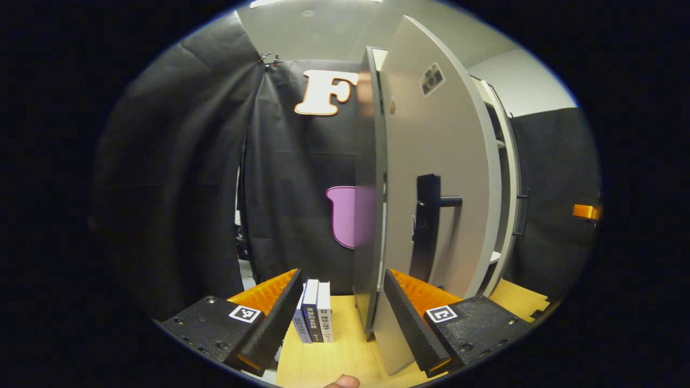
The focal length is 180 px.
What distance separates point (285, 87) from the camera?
0.595 meters

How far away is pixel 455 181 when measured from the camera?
0.414ft

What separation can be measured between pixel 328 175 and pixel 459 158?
556 mm

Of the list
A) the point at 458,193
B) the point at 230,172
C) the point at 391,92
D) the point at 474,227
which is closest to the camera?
the point at 474,227

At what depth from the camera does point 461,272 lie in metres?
0.104

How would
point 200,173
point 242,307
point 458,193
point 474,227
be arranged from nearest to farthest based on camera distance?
point 242,307 < point 474,227 < point 458,193 < point 200,173

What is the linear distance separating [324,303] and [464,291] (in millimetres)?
394

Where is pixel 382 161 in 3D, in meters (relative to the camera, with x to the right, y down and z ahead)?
(0.074, -0.077, 0.316)

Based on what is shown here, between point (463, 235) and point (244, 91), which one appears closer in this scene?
point (463, 235)

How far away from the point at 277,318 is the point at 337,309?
0.719 metres

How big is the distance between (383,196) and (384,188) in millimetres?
17

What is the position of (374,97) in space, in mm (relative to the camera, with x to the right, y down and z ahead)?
(69, -248, 318)

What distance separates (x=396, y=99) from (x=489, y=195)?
0.248 metres

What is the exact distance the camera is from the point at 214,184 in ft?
1.475

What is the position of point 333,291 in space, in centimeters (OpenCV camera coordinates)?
(-4.7, 49.9, 69.2)

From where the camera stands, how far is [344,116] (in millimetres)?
626

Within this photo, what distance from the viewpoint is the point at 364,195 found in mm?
441

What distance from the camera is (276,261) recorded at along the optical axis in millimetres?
614

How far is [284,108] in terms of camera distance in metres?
0.608

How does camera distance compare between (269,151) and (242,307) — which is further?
(269,151)

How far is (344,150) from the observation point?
0.641 meters

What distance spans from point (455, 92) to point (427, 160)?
9.4cm

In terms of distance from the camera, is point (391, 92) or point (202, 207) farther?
point (202, 207)
